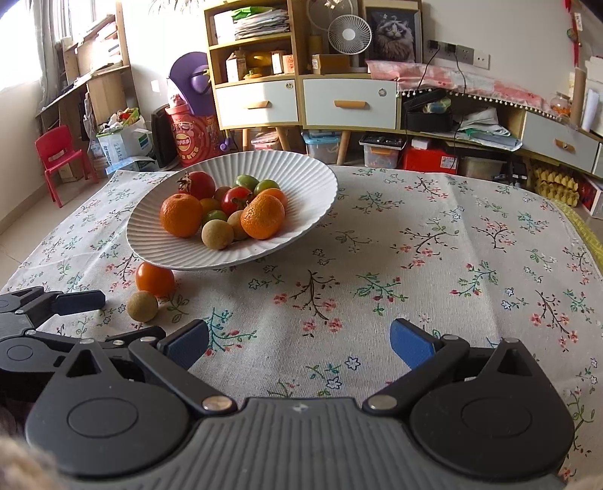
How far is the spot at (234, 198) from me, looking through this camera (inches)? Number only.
9.9
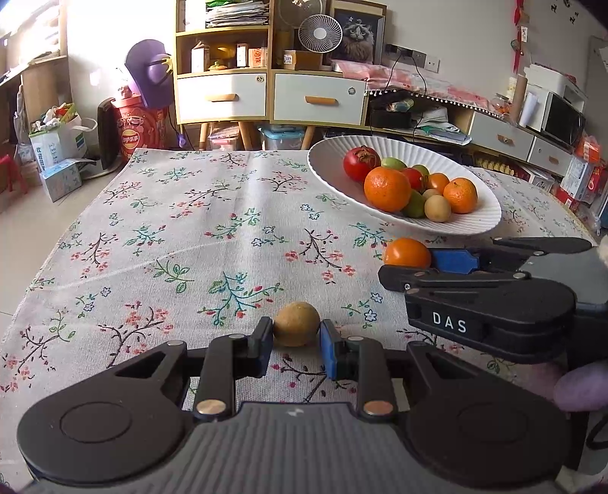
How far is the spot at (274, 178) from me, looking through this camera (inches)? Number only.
12.0
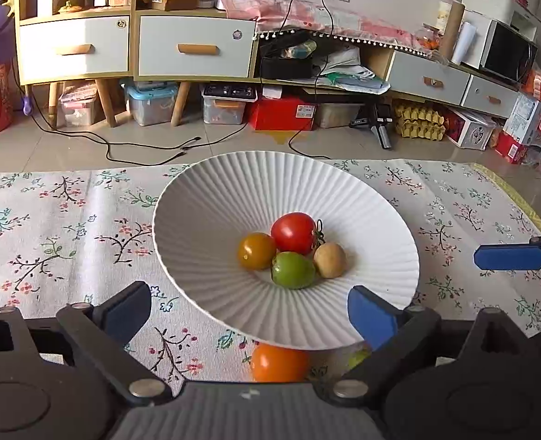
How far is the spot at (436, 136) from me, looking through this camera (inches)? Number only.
58.1
